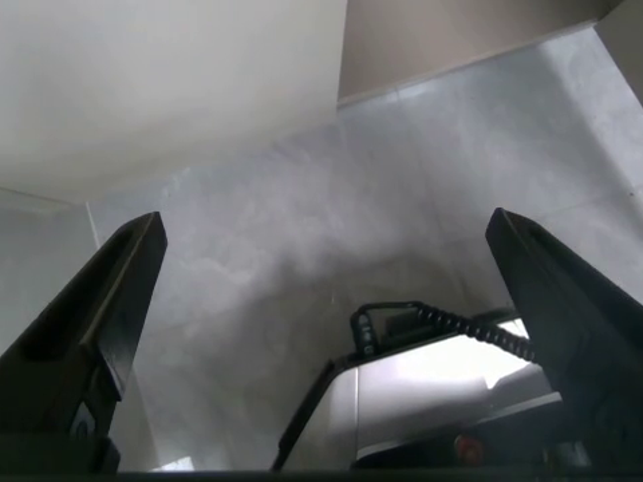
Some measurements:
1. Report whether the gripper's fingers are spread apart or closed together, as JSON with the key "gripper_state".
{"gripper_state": "spread apart"}
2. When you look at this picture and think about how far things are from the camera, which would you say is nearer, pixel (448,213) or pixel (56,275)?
Pixel (56,275)
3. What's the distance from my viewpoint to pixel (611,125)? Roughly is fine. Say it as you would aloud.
Twenty-nine inches
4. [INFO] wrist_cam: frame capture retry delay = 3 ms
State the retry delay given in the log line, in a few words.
3 ms
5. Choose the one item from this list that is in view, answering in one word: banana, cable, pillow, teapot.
Cable
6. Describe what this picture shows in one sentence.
A grey tiled floor beside pale walls or panels is seen between two black gripper fingers, with a black-edged machine and a coiled black cable at the bottom.
